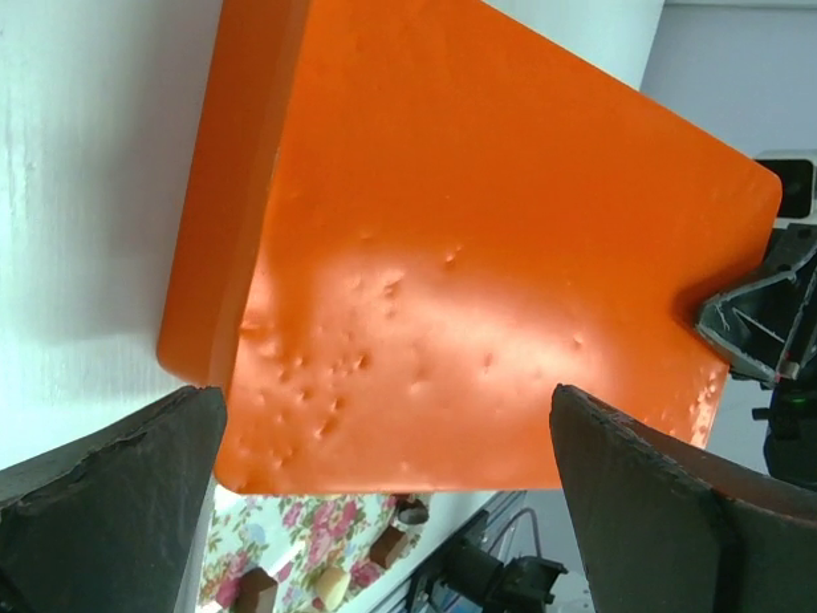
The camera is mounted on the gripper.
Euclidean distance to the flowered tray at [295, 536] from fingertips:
299 mm
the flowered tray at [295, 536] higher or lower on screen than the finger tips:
lower
